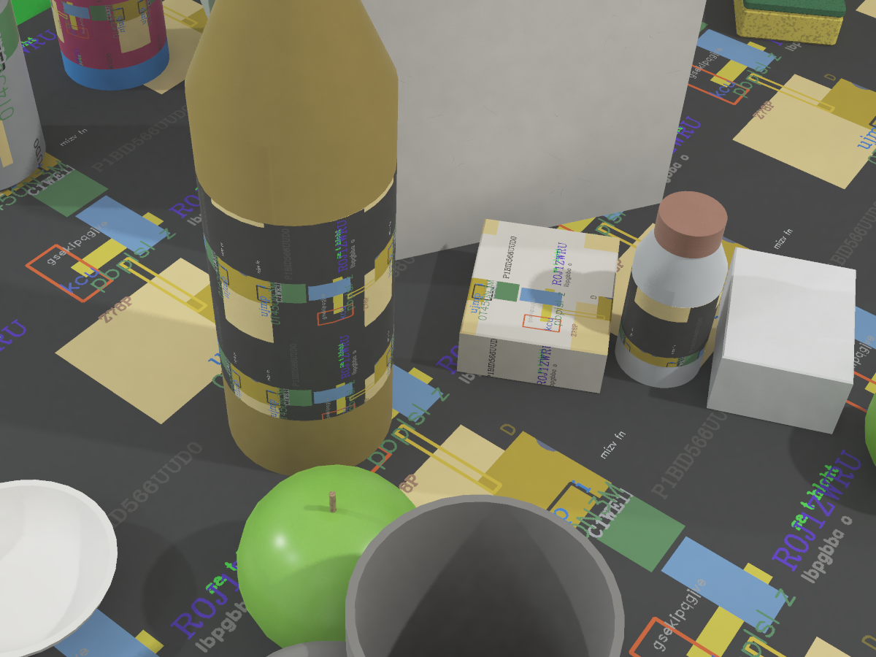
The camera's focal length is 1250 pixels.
Q: What's the range from the camera to the bottle at (674, 292) (inches)? Roughly is fine. Format: JSON
A: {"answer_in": 22}
Q: Which is nearer in depth, point (639, 174) or the box at (784, 341)? Format: JSON
A: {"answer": "box at (784, 341)"}
Q: From the camera's point of view, which is nearer: point (466, 561) or point (723, 411)? Format: JSON
A: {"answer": "point (466, 561)"}
Q: I'd like the distance from the camera to point (11, 613). (in inches) Roughly is fine. Format: JSON
A: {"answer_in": 20}
